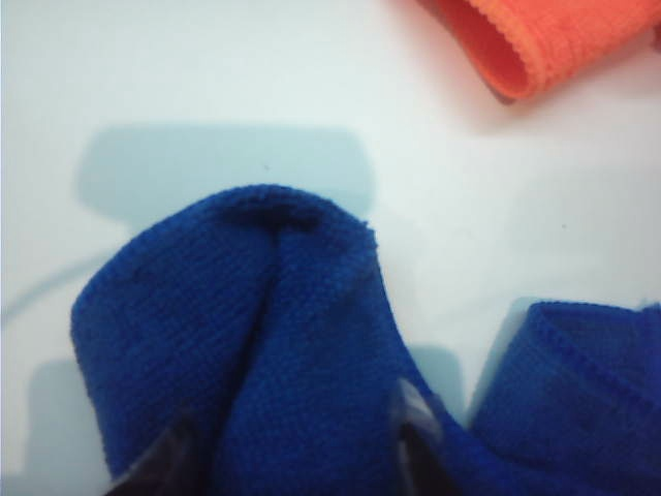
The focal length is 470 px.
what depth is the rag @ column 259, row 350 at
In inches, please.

The rag @ column 259, row 350 sits about 4.2 inches away.

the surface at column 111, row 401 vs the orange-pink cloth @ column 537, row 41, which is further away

I'd go with the orange-pink cloth @ column 537, row 41.

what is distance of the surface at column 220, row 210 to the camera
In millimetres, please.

107 millimetres, roughly.

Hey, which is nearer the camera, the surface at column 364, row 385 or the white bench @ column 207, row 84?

The surface at column 364, row 385.

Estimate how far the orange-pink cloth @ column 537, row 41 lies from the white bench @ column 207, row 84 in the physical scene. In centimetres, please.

Close to 9.4 centimetres.

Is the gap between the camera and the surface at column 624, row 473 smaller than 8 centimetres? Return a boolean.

False

